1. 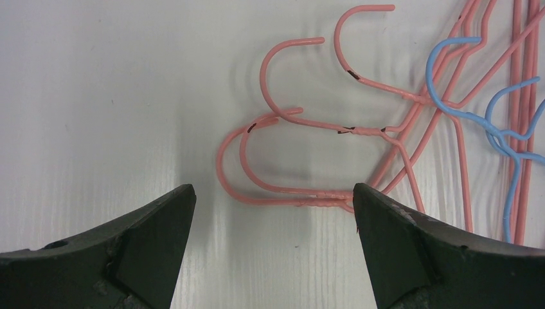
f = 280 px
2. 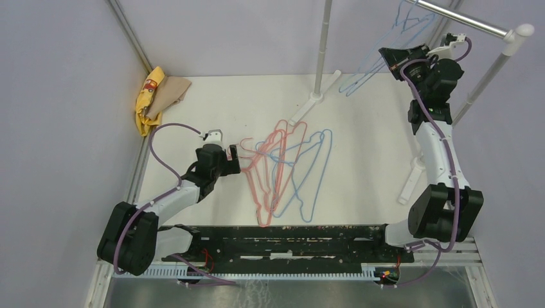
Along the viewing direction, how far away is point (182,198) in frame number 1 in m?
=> approximately 0.126m
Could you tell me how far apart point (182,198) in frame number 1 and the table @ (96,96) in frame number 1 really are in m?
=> approximately 0.106m
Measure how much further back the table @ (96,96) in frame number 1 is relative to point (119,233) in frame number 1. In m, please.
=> approximately 0.096m
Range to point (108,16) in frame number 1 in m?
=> approximately 0.181m
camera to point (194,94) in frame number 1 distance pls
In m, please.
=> approximately 0.186m
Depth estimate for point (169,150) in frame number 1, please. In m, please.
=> approximately 0.182m
